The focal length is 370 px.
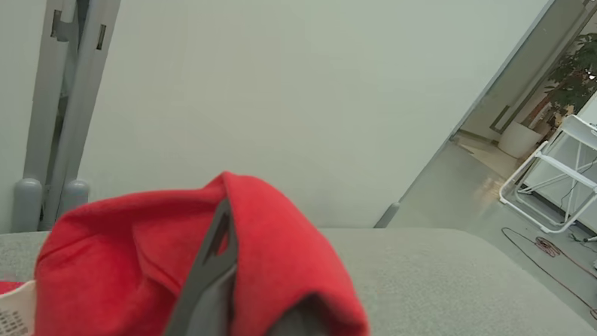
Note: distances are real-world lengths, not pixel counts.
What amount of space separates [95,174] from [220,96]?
0.249 meters

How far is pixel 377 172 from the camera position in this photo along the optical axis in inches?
40.54

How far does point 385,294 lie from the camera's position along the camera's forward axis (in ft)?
1.600

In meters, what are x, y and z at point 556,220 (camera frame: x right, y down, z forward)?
(1.900, 0.394, 3.039)

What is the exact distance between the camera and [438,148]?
1122 millimetres

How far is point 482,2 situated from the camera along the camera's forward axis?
0.845 meters

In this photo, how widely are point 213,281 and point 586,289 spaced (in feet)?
9.190

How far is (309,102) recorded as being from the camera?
2.442ft

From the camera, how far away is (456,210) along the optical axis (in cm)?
238.4

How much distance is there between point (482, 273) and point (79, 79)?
0.738 m

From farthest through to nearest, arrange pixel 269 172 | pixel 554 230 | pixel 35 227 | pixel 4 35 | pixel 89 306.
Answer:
pixel 554 230, pixel 269 172, pixel 35 227, pixel 4 35, pixel 89 306

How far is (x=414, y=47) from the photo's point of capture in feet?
2.673

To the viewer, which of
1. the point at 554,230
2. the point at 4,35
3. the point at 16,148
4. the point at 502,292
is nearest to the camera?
the point at 4,35

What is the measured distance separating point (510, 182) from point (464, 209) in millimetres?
1096

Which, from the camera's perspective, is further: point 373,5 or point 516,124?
point 516,124

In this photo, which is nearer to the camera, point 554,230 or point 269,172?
point 269,172

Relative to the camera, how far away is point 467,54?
3.049ft

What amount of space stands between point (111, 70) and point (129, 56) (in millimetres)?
33

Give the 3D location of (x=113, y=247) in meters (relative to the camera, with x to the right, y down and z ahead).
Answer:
(-0.065, 0.028, 0.121)

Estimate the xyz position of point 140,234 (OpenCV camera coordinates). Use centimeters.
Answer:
(-5.3, 2.3, 11.6)

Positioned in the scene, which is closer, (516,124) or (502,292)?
(502,292)

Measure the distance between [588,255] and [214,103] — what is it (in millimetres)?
3087

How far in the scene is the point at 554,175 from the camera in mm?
3090
